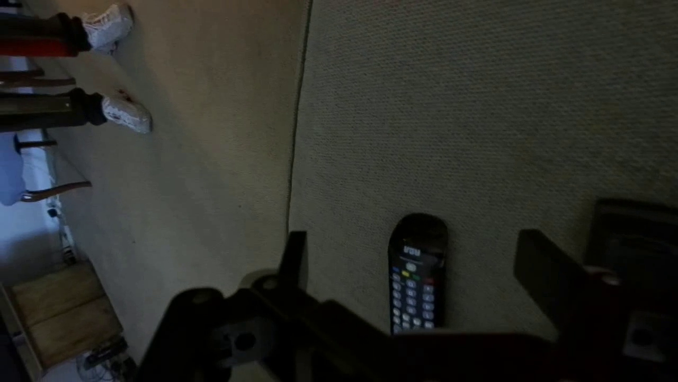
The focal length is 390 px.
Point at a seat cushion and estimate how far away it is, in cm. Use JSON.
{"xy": [466, 132], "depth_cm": 28.0}
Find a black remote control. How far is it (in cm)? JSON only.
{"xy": [412, 289], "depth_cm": 31.2}
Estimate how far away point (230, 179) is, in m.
1.294
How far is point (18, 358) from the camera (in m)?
2.332
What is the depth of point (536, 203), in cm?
26.4
